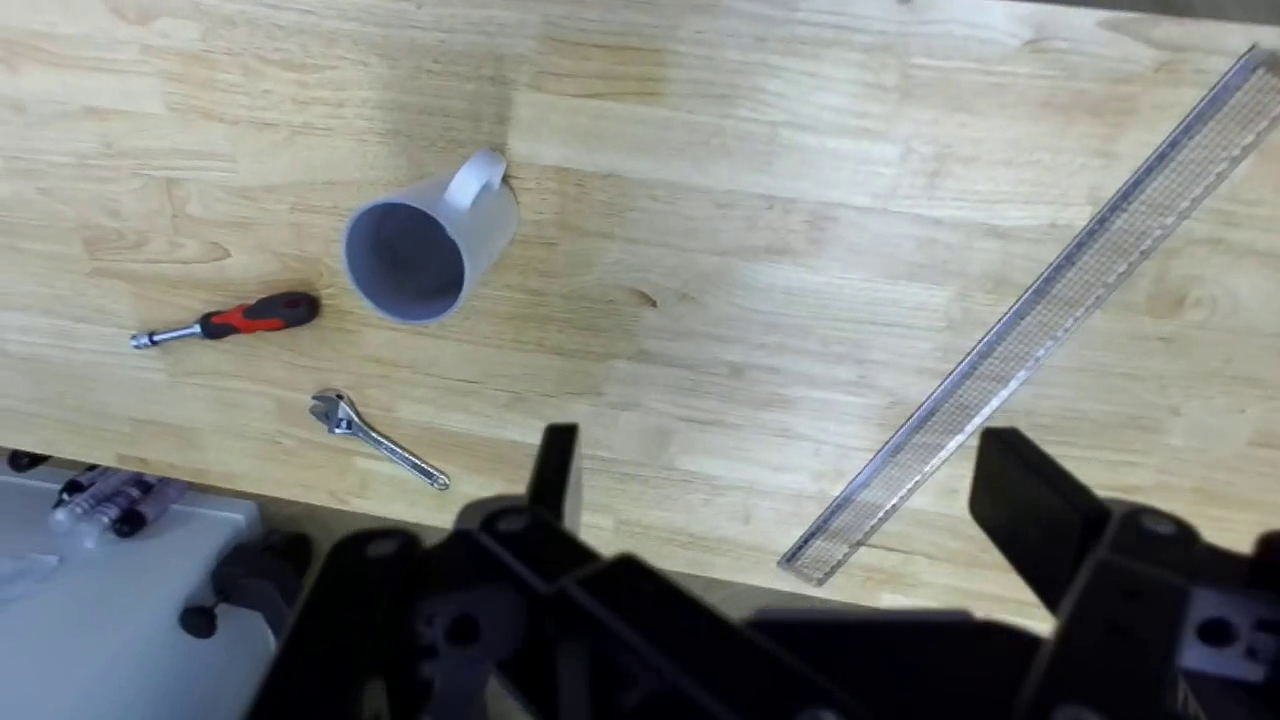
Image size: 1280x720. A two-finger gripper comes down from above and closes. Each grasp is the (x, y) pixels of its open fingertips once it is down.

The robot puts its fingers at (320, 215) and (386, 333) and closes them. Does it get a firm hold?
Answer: No

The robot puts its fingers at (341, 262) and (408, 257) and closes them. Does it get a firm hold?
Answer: Yes

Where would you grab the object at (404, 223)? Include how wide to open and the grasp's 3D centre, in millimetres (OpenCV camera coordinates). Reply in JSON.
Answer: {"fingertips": [[402, 177], [471, 303]], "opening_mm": 90, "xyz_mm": [-134, -79, 477]}

